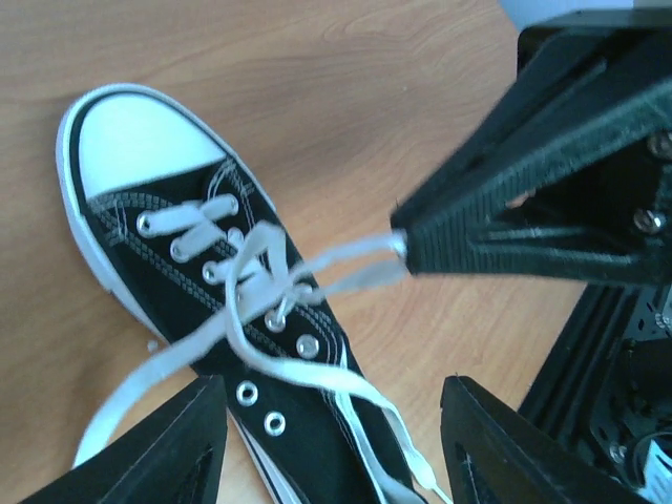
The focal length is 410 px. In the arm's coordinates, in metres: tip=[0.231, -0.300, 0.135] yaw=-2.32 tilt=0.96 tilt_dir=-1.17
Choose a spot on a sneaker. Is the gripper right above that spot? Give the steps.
Sneaker: pixel (166, 207)
Going straight down, the gripper lands at: (220, 414)
Gap right in the image ≈ -0.036 m
Gap up in the image ≈ 0.081 m
Image right, in the arm's axes = (cos(yaw), sin(yaw)) = (cos(-2.32), sin(-2.32)) = (-0.681, -0.732)
Image up, in the arm's axes = (-sin(yaw), cos(yaw)) = (0.732, -0.681)
Move = gap right · image right + gap up · image up = -0.036 · (-0.681, -0.732) + 0.081 · (0.732, -0.681) = (0.084, -0.029) m
New position = tip + move = (0.231, -0.300) + (0.084, -0.029) = (0.315, -0.329) m
Length of the move = √(0.084² + (-0.029)²) = 0.089 m
Lined up (within 0.02 m)? 0.089 ≥ 0.02, so no
